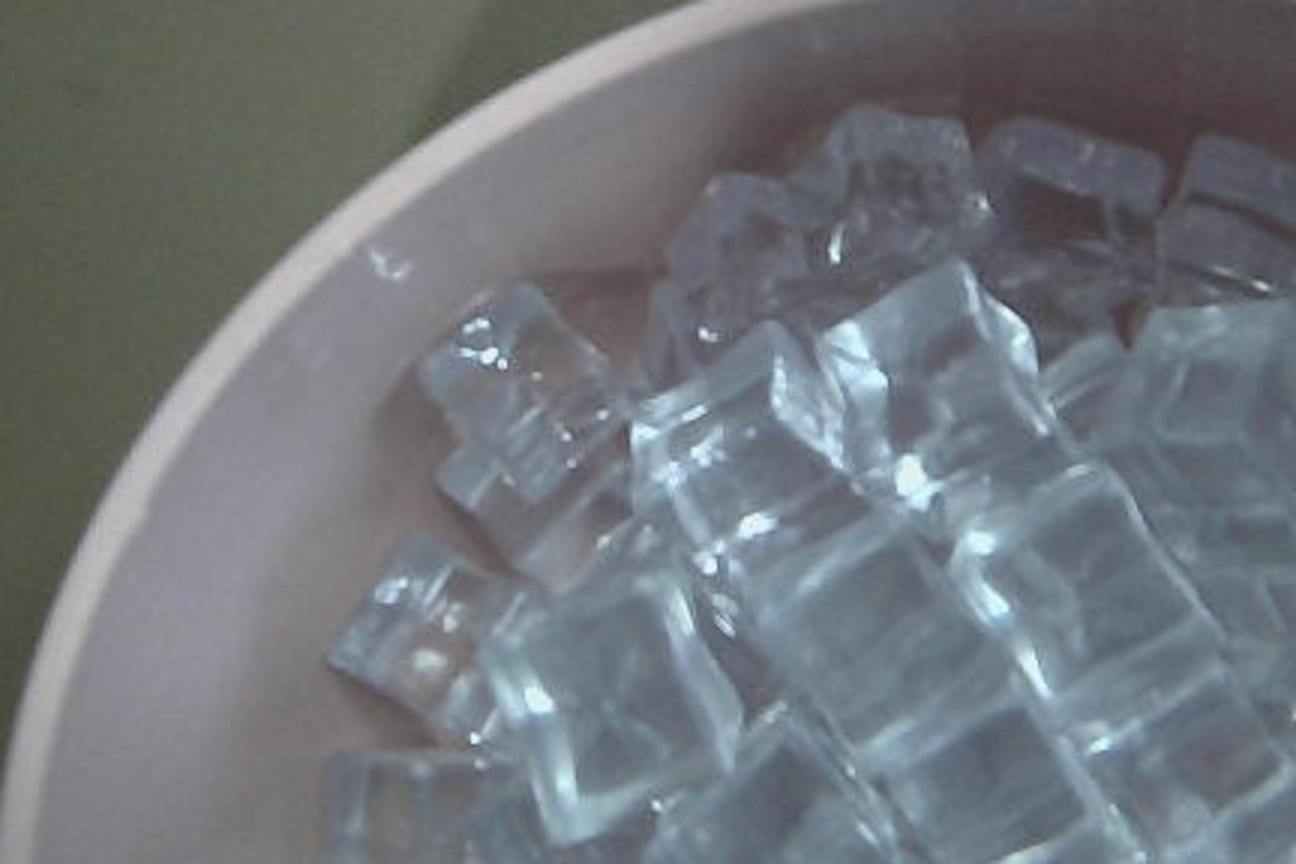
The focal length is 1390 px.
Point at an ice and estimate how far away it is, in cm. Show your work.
Position in the image: (610, 694)
Opposite edges: (567, 592), (653, 793)
Apparent size = sqrt((653 - 567)**2 + (793 - 592)**2) = 219 px
Real size ~ 2.6 cm
Distance = focal length * real size / apparent size = 1390 * 2.6 / 219 = 16.5 cm
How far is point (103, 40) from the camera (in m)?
0.220
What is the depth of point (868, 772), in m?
0.165
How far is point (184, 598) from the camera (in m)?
0.147
